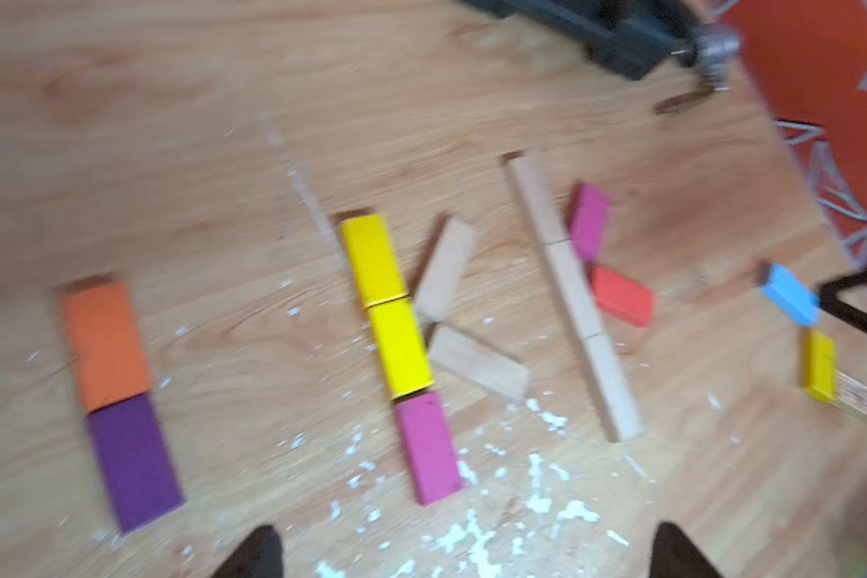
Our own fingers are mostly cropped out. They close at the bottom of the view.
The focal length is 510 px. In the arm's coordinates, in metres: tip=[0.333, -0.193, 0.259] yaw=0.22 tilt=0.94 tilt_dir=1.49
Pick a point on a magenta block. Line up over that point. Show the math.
Magenta block: pixel (418, 413)
Spot straight below the gripper: (306, 515)
Error right in the image ~ 0.062 m
Error up in the image ~ 0.056 m
Image right, in the arm's axes = (cos(yaw), sin(yaw)) = (cos(0.22), sin(0.22)) = (0.976, 0.218)
Image up, in the arm's axes = (-sin(yaw), cos(yaw)) = (-0.218, 0.976)
Move = error right * image right + error up * image up = 0.062 * (0.976, 0.218) + 0.056 * (-0.218, 0.976) = (0.048, 0.068) m
Goal = tip + move = (0.333, -0.193) + (0.048, 0.068) = (0.381, -0.125) m
Distance to move = sqrt(0.048**2 + 0.068**2) = 0.083 m
Lined up to begin with (within 0.02 m)? 0.083 >= 0.02, so no
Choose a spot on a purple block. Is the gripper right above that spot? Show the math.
Purple block: pixel (143, 489)
Spot straight below the gripper: (306, 515)
Error right in the image ~ -0.084 m
Error up in the image ~ 0.012 m
Image right, in the arm's axes = (cos(yaw), sin(yaw)) = (cos(0.22), sin(0.22)) = (0.976, 0.218)
Image up, in the arm's axes = (-sin(yaw), cos(yaw)) = (-0.218, 0.976)
Move = error right * image right + error up * image up = -0.084 * (0.976, 0.218) + 0.012 * (-0.218, 0.976) = (-0.085, -0.007) m
Goal = tip + move = (0.333, -0.193) + (-0.085, -0.007) = (0.248, -0.200) m
Distance to move = sqrt((-0.085)**2 + (-0.007)**2) = 0.085 m
Lined up (within 0.02 m)? 0.085 >= 0.02, so no
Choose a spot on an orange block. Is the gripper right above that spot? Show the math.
Orange block: pixel (113, 375)
Spot straight below the gripper: (306, 515)
Error right in the image ~ -0.110 m
Error up in the image ~ 0.064 m
Image right, in the arm's axes = (cos(yaw), sin(yaw)) = (cos(0.22), sin(0.22)) = (0.976, 0.218)
Image up, in the arm's axes = (-sin(yaw), cos(yaw)) = (-0.218, 0.976)
Move = error right * image right + error up * image up = -0.110 * (0.976, 0.218) + 0.064 * (-0.218, 0.976) = (-0.121, 0.038) m
Goal = tip + move = (0.333, -0.193) + (-0.121, 0.038) = (0.212, -0.155) m
Distance to move = sqrt((-0.121)**2 + 0.038**2) = 0.127 m
Lined up (within 0.02 m)? 0.127 >= 0.02, so no
